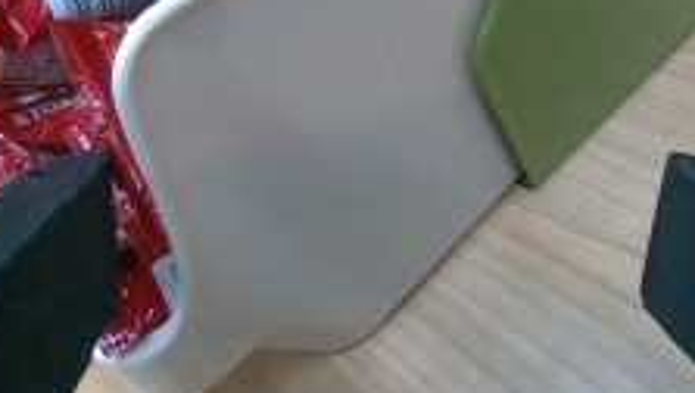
> What is the distance between the camera and the white wall at <325, 126>? Report lengths in cm. Tell me briefly.
It's about 12 centimeters away.
> I want to know how far the spot at pixel <76, 45> is from the white wall at <325, 126>. Report lengths in cm. Tell me briefly.
Approximately 5 centimeters.
> From the camera, how far is the spot at pixel <478, 154>? Report lengths in cm. Tell me briefly.
Roughly 17 centimeters.
> What is the distance between the camera and the spot at pixel <366, 92>? Report lengths in cm. Tell me briefly.
The depth is 12 centimeters.
> Give the 3D distance separating the spot at pixel <478, 154> and the spot at pixel <568, 291>. Report lengths in cm. Tell me briefly.
They're about 4 centimeters apart.
